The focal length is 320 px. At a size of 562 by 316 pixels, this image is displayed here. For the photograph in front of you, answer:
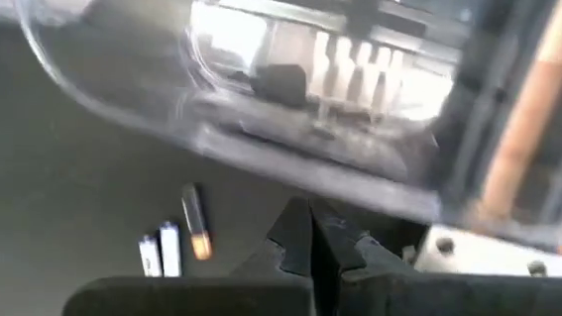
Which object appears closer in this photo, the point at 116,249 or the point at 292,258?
the point at 292,258

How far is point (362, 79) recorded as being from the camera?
18.4cm

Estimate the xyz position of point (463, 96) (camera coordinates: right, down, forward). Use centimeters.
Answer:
(10.4, -3.5, 18.6)

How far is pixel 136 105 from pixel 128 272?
0.350 feet

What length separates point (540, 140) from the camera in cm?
18.8

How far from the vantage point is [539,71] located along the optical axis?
0.596 feet

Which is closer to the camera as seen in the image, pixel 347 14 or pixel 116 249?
pixel 347 14

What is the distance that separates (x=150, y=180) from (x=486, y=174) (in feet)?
0.657

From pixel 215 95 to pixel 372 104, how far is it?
9.0 cm

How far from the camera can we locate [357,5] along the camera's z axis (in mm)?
176

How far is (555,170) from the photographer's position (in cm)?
19.1

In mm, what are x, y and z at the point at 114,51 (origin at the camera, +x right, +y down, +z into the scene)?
(-94, -60, 178)

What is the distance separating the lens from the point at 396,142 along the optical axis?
0.627 feet

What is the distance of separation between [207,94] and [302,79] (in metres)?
0.055

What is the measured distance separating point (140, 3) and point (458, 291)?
195 millimetres

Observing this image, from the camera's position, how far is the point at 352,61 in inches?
7.15

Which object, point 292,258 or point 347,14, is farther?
point 347,14

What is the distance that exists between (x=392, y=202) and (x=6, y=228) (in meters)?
0.241

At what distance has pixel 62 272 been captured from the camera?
20.2 centimetres

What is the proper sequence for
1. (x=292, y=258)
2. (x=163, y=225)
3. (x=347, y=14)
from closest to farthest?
(x=292, y=258) → (x=347, y=14) → (x=163, y=225)

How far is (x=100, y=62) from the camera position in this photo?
0.179 metres

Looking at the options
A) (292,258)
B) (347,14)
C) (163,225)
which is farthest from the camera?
(163,225)

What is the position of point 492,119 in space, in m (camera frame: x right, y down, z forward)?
(0.120, -0.022, 0.186)
